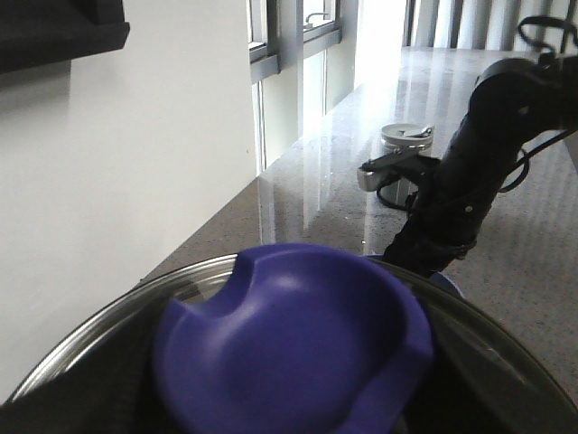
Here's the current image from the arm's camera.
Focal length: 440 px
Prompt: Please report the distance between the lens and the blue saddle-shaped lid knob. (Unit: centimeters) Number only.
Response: 9.1

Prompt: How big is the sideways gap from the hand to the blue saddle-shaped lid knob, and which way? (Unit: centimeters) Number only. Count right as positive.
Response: +0.5

